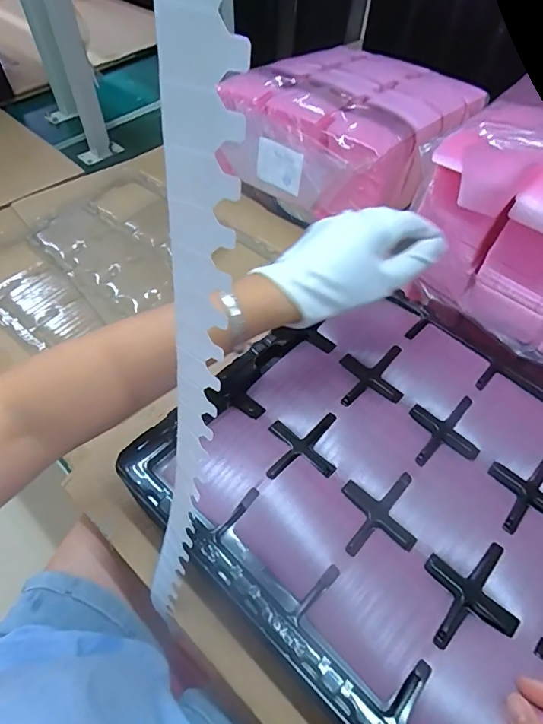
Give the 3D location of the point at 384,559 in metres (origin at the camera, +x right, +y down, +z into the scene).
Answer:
(0.084, 0.147, 0.335)

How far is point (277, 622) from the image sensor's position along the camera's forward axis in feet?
1.026

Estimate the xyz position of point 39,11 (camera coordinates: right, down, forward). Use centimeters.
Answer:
(-41.2, -62.3, 79.9)

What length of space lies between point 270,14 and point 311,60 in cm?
40.8

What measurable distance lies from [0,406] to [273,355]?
237mm

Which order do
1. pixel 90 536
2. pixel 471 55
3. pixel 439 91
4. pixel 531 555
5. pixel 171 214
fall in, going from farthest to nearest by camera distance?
pixel 471 55, pixel 439 91, pixel 90 536, pixel 531 555, pixel 171 214

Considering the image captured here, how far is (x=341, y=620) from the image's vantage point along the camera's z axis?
1.029ft

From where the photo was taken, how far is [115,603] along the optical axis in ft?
1.739

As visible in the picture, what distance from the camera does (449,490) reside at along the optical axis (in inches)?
14.81

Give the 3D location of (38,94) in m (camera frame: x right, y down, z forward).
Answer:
(-0.484, -0.555, 0.932)

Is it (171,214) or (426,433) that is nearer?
(171,214)

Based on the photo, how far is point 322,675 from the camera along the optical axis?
0.983 ft

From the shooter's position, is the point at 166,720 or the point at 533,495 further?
the point at 166,720

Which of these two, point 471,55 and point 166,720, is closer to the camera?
point 166,720

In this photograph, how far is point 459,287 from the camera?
0.473 m

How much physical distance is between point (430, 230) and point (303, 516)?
0.249m

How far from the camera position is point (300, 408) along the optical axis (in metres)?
0.410

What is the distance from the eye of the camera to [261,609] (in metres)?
0.315

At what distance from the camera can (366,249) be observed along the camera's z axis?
1.129ft

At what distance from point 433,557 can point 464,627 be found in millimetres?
49

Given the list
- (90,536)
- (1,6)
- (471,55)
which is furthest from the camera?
(1,6)

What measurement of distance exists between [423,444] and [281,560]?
0.160 meters

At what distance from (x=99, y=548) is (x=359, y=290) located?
1.484ft
